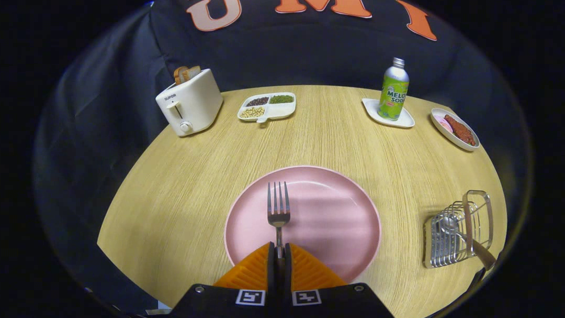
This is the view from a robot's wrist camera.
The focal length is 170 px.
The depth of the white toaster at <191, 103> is 13.9 inches.
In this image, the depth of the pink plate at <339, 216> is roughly 8.3 inches.
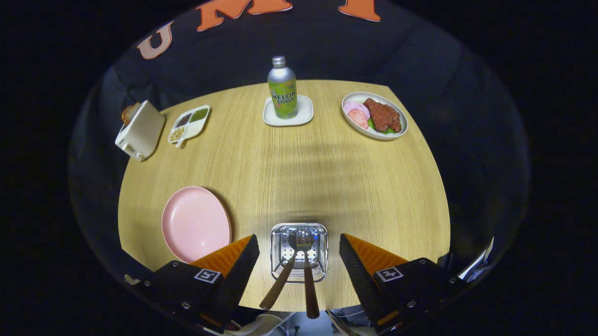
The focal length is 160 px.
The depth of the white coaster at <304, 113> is 15.9 inches.
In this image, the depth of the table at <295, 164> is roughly 13.2 inches.
